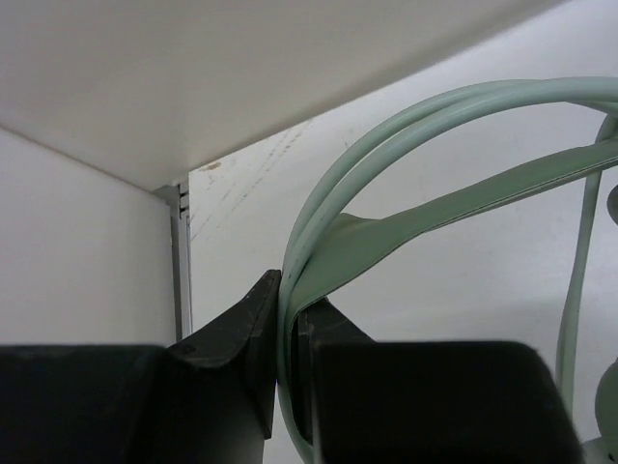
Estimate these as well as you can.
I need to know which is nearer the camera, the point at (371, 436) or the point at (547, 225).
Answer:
the point at (371, 436)
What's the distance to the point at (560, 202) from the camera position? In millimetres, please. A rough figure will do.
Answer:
385 millimetres
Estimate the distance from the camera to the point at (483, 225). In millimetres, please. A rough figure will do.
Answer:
415 millimetres
